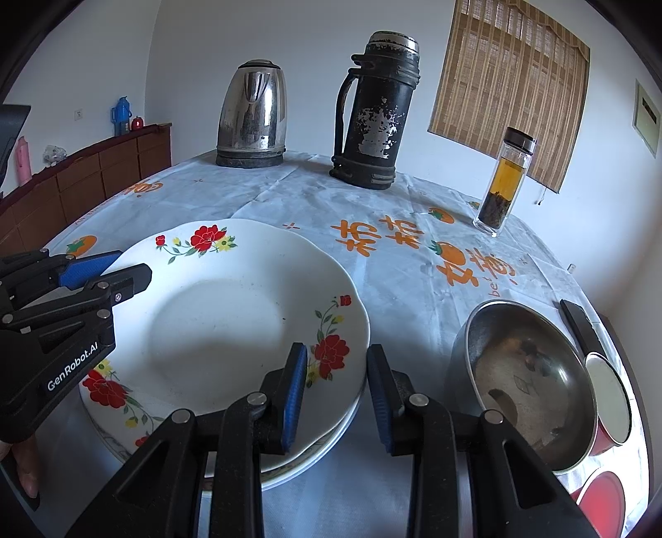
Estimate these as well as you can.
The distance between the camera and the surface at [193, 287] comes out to 168 mm.
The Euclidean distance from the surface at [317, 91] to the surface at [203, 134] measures 1034 mm.
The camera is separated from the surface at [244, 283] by 179 mm.
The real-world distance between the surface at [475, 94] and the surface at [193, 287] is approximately 1923 mm.
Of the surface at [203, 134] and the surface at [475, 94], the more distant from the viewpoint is the surface at [203, 134].
